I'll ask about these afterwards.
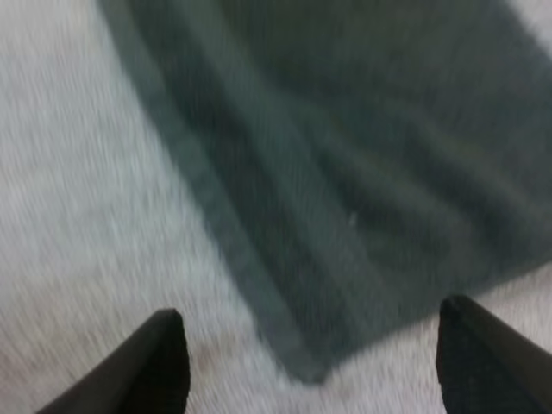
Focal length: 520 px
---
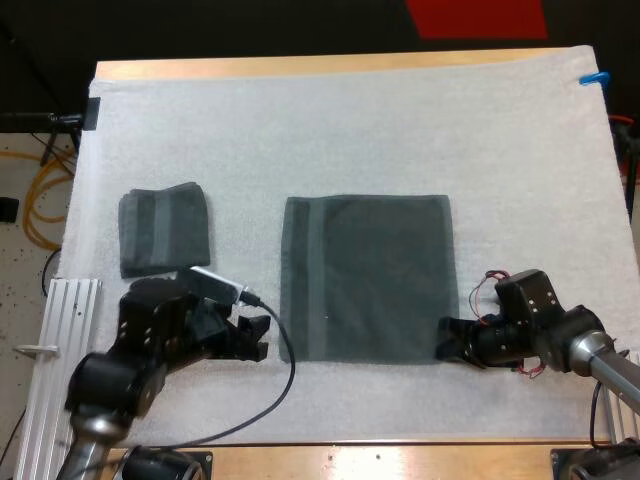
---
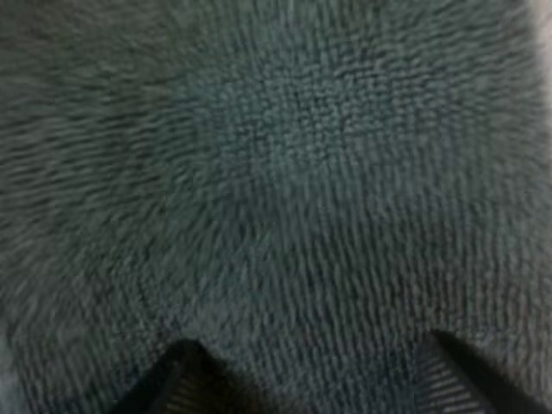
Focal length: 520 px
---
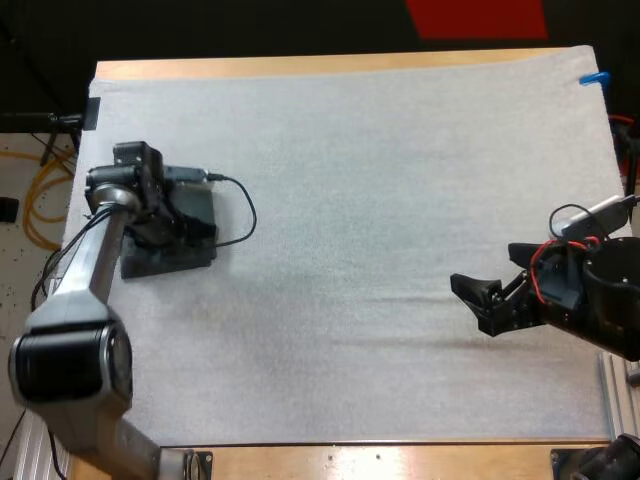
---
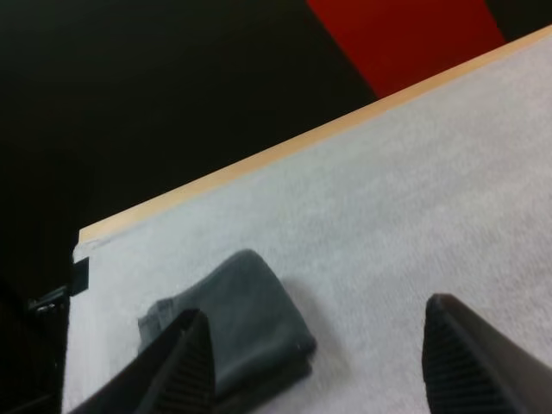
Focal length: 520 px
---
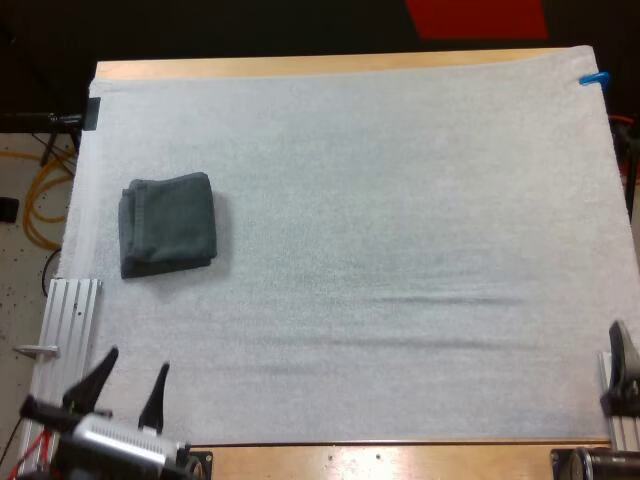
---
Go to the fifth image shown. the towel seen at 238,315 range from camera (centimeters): 48.5
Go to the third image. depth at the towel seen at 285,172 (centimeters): 9.9
